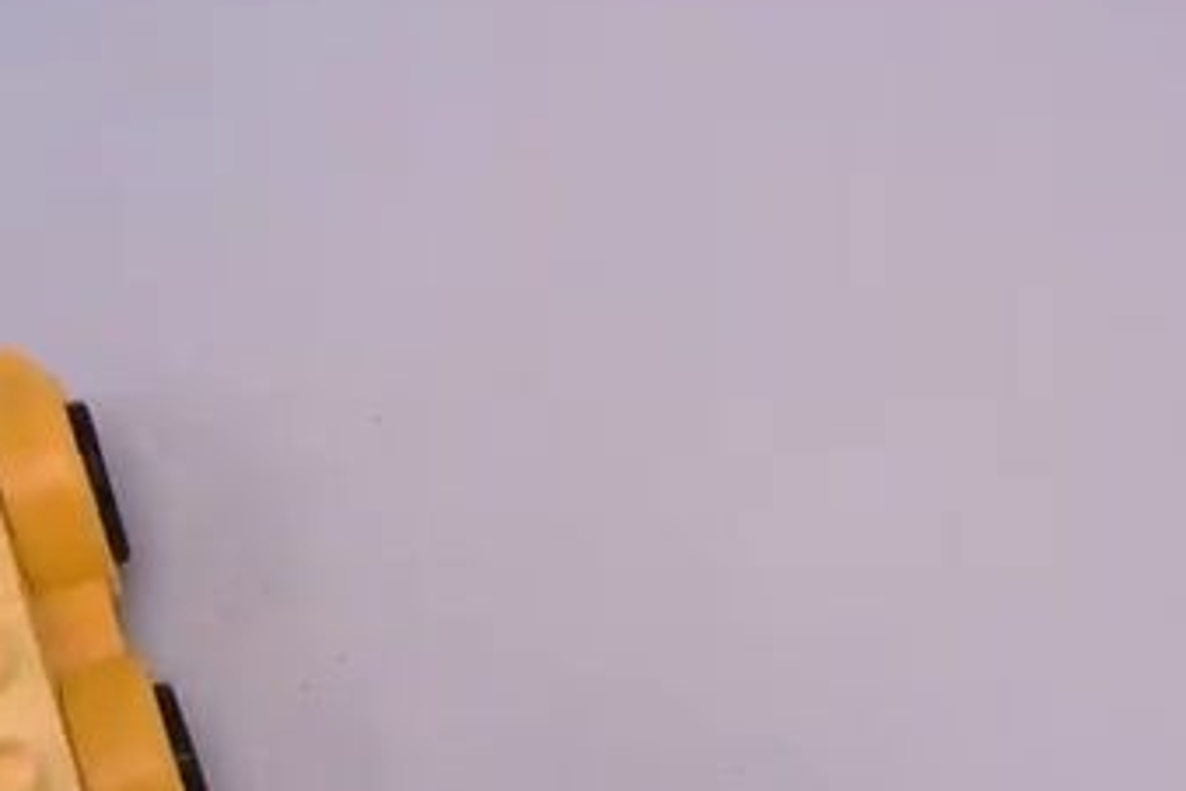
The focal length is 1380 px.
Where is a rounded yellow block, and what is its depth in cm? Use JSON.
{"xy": [15, 397], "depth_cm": 19.7}
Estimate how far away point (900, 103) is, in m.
0.316
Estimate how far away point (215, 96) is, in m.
0.262
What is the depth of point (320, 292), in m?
0.254
